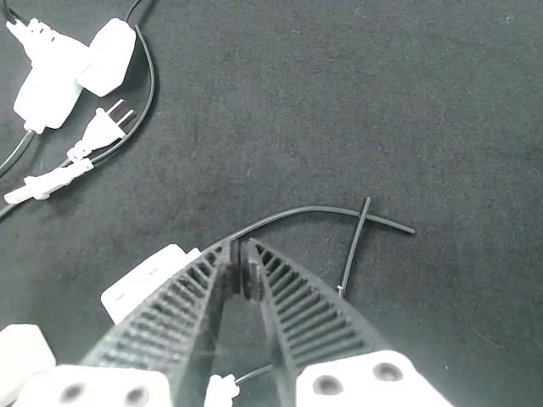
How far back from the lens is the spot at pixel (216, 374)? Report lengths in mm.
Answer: Roughly 204 millimeters.
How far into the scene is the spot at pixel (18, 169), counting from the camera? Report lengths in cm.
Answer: Somewhere near 26.2 centimeters.
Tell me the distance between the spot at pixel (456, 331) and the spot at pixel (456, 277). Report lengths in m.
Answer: Around 0.028 meters, point to point.
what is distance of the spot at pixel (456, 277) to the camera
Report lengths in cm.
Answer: I'd estimate 20.7 centimeters.
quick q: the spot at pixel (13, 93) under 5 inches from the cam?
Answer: no
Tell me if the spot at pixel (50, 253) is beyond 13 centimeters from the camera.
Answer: yes
